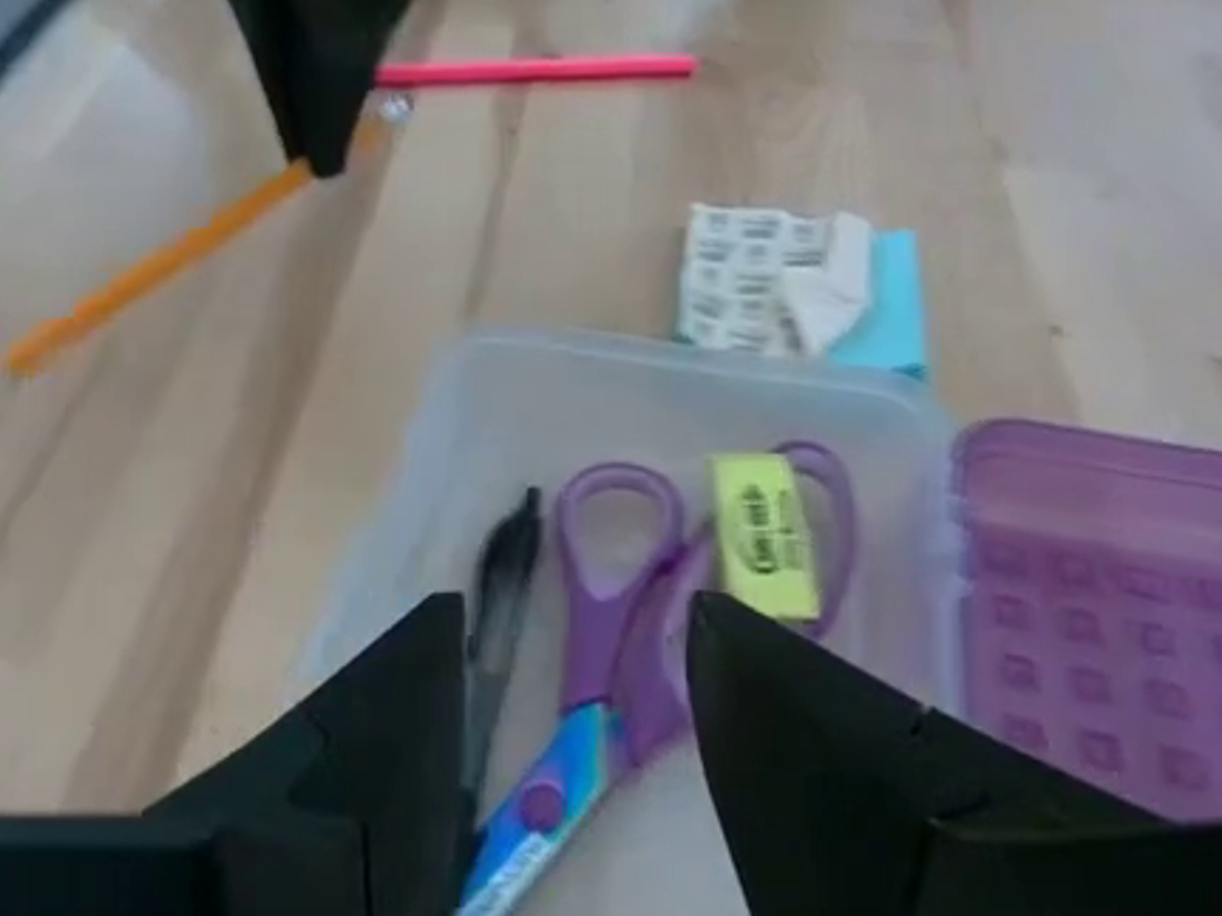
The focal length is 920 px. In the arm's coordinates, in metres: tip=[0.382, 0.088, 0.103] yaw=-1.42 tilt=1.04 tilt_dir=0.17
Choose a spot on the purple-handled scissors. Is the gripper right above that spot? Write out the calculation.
Purple-handled scissors: at (611, 622)
Going straight down, the gripper lands at: (555, 881)
Error right in the image ≈ 0.015 m
Error up in the image ≈ 0.055 m
Image right, in the arm's axes = (cos(yaw), sin(yaw)) = (cos(-1.42), sin(-1.42)) = (0.150, -0.989)
Image up, in the arm's axes = (-sin(yaw), cos(yaw)) = (0.989, 0.150)
Move = error right · image right + error up · image up = 0.015 · (0.150, -0.989) + 0.055 · (0.989, 0.150) = (0.057, -0.007) m
New position = tip + move = (0.382, 0.088) + (0.057, -0.007) = (0.439, 0.081) m
Length of the move = √(0.057² + (-0.007)²) = 0.057 m
Lined up (within 0.02 m)? 0.057 ≥ 0.02, so no
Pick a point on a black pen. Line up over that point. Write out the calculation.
Black pen: at (503, 605)
Going straight down, the gripper lands at: (555, 881)
Error right in the image ≈ -0.011 m
Error up in the image ≈ 0.062 m
Image right, in the arm's axes = (cos(yaw), sin(yaw)) = (cos(-1.42), sin(-1.42)) = (0.150, -0.989)
Image up, in the arm's axes = (-sin(yaw), cos(yaw)) = (0.989, 0.150)
Move = error right · image right + error up · image up = -0.011 · (0.150, -0.989) + 0.062 · (0.989, 0.150) = (0.060, 0.020) m
New position = tip + move = (0.382, 0.088) + (0.060, 0.020) = (0.442, 0.108) m
Length of the move = √(0.060² + 0.020²) = 0.063 m
Lined up to begin with (within 0.02 m)? 0.063 ≥ 0.02, so no
